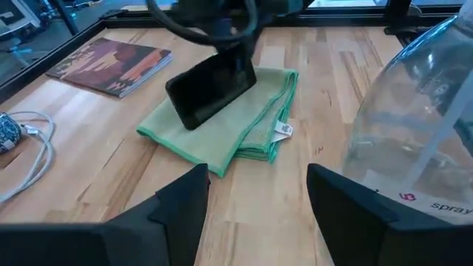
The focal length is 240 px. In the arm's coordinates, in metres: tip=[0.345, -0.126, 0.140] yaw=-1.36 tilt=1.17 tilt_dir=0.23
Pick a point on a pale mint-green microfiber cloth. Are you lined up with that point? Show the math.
Pale mint-green microfiber cloth: at (221, 129)
Going straight down, the gripper lands: below the picture
Gap right in the picture ≈ -0.040 m
Gap up in the picture ≈ 0.181 m
Picture right, in the arm's axes = (cos(yaw), sin(yaw)) = (cos(-1.36), sin(-1.36)) = (0.209, -0.978)
Picture up, in the arm's axes = (-sin(yaw), cos(yaw)) = (0.978, 0.209)
Move = gap right × picture right + gap up × picture up = -0.040 × (0.209, -0.978) + 0.181 × (0.978, 0.209) = (0.169, 0.077) m
New position = tip + move = (0.345, -0.126) + (0.169, 0.077) = (0.514, -0.049) m
Distance to move = √(0.169² + 0.077²) = 0.186 m
Lined up (within 0.02 m)? 0.186 ≥ 0.02, so no
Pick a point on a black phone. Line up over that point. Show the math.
Black phone: at (211, 88)
Going straight down, the gripper lands: below the picture
Gap right in the picture ≈ -0.053 m
Gap up in the picture ≈ 0.221 m
Picture right, in the arm's axes = (cos(yaw), sin(yaw)) = (cos(-1.36), sin(-1.36)) = (0.209, -0.978)
Picture up, in the arm's axes = (-sin(yaw), cos(yaw)) = (0.978, 0.209)
Move = gap right × picture right + gap up × picture up = -0.053 × (0.209, -0.978) + 0.221 × (0.978, 0.209) = (0.205, 0.098) m
New position = tip + move = (0.345, -0.126) + (0.205, 0.098) = (0.550, -0.028) m
Distance to move = √(0.205² + 0.098²) = 0.227 m
Lined up to begin with (within 0.02 m)? 0.227 ≥ 0.02, so no
